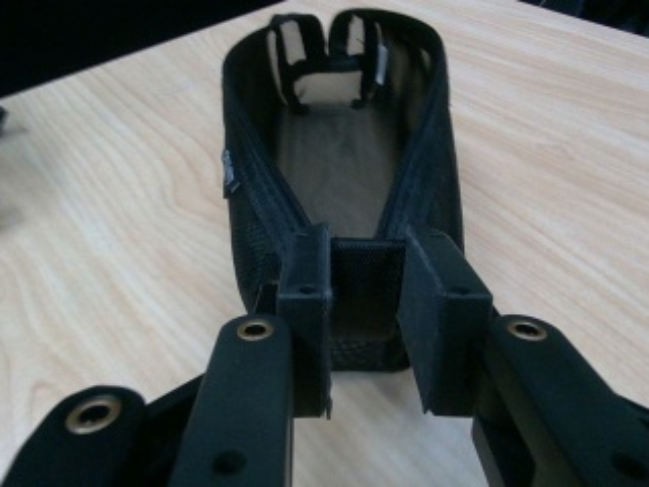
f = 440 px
Input: Report the point-to-point distance between the spot at x=315, y=88 and the case at pixel x=339, y=163. Round it.
Output: 7 cm.
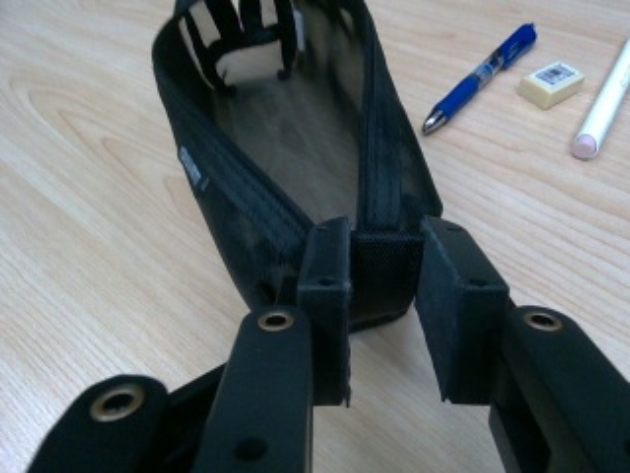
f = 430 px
Input: Report the point-to-point distance between the blue pen at pixel x=483, y=75 and the small eraser at pixel x=552, y=81. Round it.
Output: 4 cm.
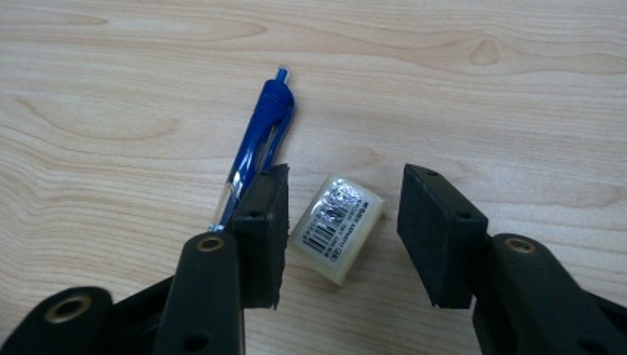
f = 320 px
Input: Report the point-to-point distance between the spot at x=465, y=120 and the small white eraser at pixel x=336, y=228. Round it.
Output: 7 cm.
